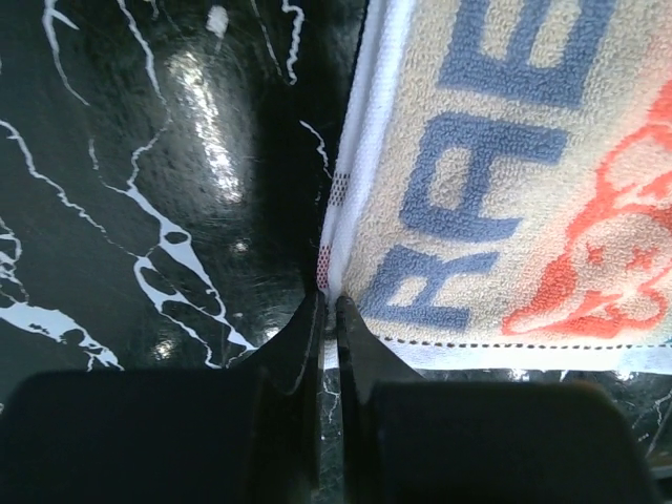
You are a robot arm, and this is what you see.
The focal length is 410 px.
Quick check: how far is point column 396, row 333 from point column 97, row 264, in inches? Roughly 4.3 in.
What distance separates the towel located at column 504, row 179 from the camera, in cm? Roughly 12.8 cm.
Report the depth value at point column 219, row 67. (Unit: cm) Roughly 10.9 cm.
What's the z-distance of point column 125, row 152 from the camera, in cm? Roughly 11.9 cm.
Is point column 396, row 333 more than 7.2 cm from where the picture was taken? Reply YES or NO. YES.
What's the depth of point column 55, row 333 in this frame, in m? Roughly 0.151 m.
